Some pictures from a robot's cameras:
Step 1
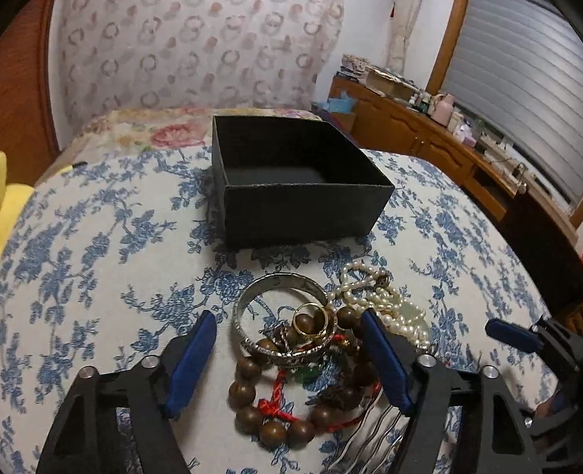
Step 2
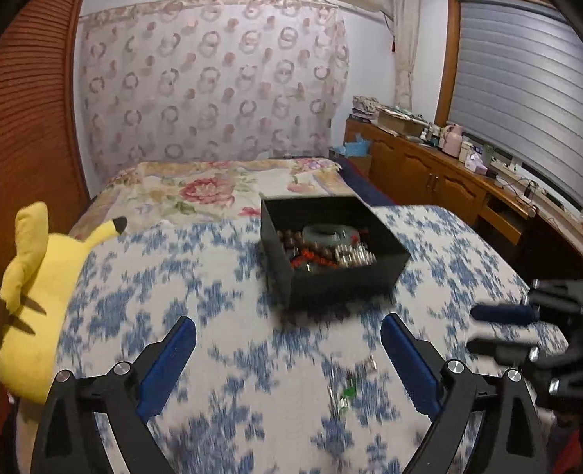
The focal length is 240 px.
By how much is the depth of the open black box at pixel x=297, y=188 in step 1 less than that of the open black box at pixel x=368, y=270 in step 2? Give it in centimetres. 6.5 centimeters
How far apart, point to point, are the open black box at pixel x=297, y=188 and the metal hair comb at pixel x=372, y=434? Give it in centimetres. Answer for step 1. around 15.5 centimeters
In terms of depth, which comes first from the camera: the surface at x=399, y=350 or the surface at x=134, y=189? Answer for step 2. the surface at x=399, y=350
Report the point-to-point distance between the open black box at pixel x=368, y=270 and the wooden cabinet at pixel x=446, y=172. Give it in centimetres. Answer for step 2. around 145.2 centimeters
